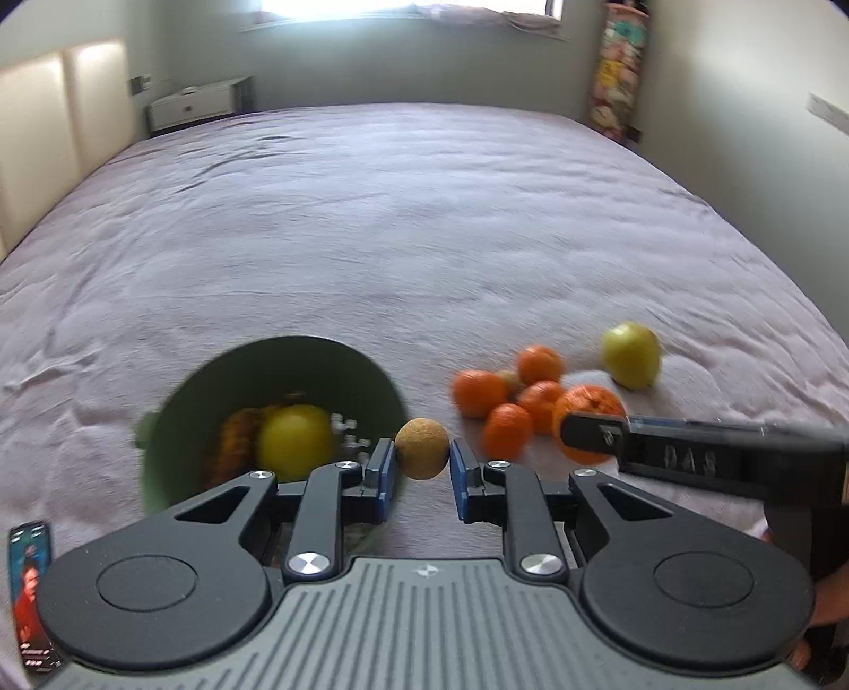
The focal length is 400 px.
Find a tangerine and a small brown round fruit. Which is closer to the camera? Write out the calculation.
Tangerine: pixel (476, 391), depth ≈ 33.5 cm
Small brown round fruit: pixel (423, 439), depth ≈ 14.6 cm
Depths: 14.6 < 33.5
Closer: small brown round fruit
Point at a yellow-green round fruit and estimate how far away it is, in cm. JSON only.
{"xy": [296, 441], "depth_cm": 26.8}
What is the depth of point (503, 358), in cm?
40.6
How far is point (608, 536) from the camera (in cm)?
6.5
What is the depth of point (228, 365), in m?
0.292
